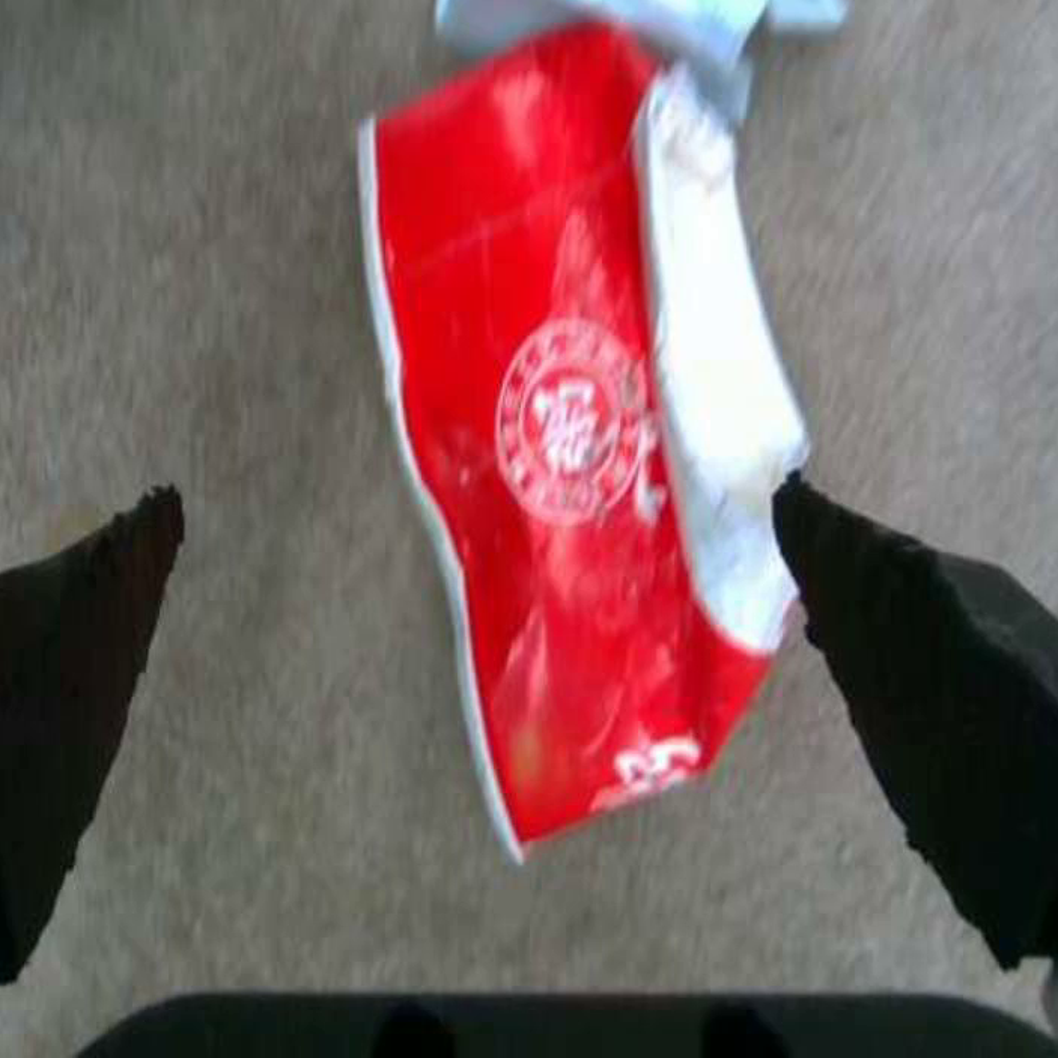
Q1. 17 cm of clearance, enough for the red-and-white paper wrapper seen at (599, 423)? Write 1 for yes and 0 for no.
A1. 1

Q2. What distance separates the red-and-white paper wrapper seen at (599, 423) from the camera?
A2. 183 mm

